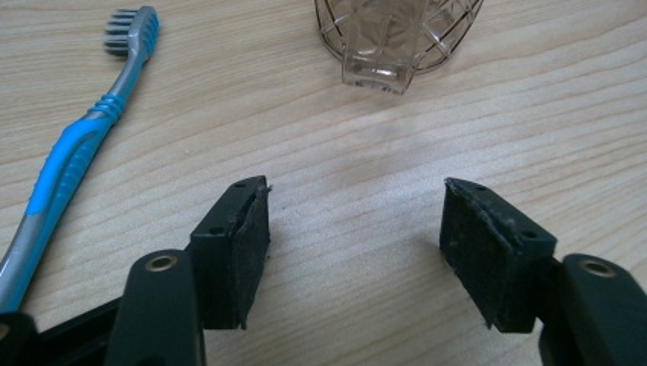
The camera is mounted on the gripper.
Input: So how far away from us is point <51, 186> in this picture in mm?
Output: 101 mm.
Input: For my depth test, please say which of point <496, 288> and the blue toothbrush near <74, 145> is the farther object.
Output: The blue toothbrush near <74, 145>.
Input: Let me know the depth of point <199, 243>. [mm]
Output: 64 mm.
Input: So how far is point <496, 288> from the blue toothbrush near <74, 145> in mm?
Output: 130 mm.
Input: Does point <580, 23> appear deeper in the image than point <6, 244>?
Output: Yes.
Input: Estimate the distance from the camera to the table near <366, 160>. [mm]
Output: 123 mm.
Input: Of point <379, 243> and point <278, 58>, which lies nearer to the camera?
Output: Point <379, 243>.
